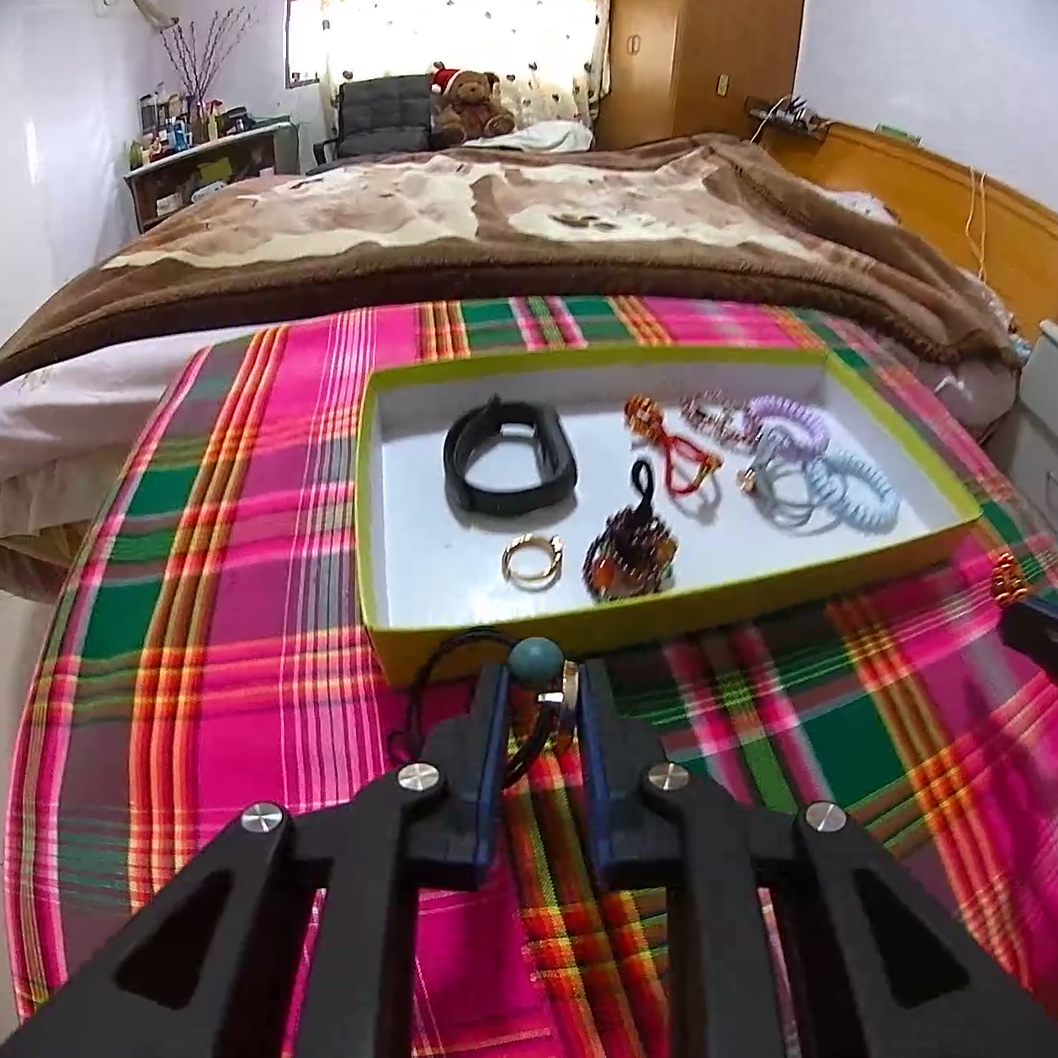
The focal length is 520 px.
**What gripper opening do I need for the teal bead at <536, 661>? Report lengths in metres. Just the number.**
0.013

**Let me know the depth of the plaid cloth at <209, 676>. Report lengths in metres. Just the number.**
0.154

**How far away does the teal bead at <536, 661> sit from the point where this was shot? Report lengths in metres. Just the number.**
0.121

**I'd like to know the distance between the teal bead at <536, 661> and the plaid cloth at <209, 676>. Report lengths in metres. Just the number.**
0.124

